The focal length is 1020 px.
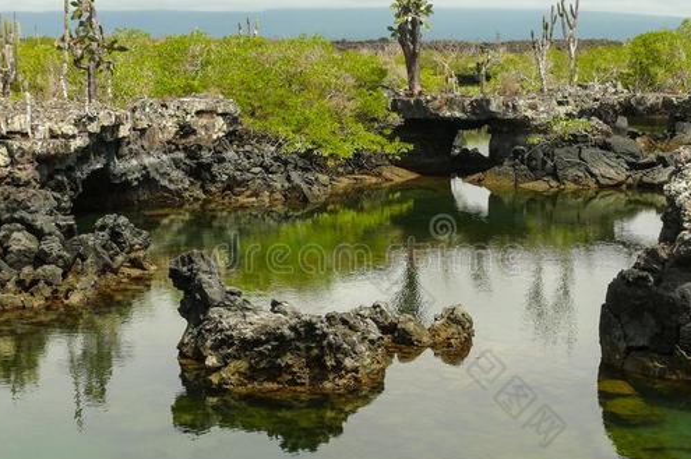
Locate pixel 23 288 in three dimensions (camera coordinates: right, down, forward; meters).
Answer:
(-14.44, 2.63, 46.17)

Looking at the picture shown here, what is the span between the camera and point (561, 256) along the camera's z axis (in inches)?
2283

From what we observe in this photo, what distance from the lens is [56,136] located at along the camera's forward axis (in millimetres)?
59188

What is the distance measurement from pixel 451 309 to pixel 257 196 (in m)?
36.1

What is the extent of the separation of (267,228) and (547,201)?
2313cm

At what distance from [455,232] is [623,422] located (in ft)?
110

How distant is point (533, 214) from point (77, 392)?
43.4 meters

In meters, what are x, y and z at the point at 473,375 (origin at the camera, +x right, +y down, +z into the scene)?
(4.66, 5.32, 37.00)

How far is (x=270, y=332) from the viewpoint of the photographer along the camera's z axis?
3516cm

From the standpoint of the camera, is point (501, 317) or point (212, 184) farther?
point (212, 184)

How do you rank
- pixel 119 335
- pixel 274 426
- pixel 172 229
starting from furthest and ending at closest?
pixel 172 229 → pixel 119 335 → pixel 274 426

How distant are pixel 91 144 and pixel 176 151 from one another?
35.7 ft

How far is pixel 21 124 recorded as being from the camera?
57.2 meters

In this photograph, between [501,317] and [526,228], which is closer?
[501,317]

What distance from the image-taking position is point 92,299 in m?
46.5

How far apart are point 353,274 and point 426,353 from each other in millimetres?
14361

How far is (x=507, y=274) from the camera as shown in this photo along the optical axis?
53.0 m

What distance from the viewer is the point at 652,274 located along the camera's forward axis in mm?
36270

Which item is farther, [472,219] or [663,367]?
[472,219]

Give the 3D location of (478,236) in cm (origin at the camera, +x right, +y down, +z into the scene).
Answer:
(826, 43, 6361)

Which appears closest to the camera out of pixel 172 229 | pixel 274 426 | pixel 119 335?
pixel 274 426

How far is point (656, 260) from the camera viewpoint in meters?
36.4

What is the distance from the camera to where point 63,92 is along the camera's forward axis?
77896 mm
